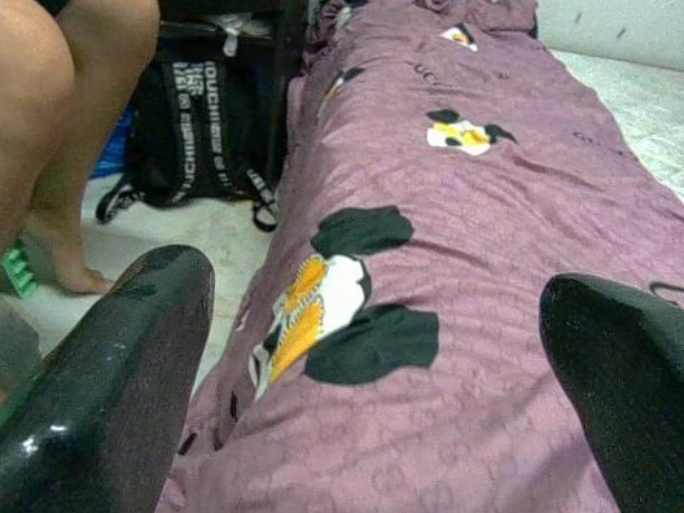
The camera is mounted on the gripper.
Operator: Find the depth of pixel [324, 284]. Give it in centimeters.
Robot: around 45.4 cm
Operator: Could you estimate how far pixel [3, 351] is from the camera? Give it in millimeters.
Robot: around 854 mm
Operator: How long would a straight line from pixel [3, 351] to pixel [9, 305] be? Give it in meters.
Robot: around 0.111 m
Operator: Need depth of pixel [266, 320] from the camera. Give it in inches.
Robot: around 22.9 in
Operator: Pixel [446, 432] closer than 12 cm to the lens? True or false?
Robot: false
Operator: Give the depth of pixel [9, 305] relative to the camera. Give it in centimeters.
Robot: around 93.2 cm
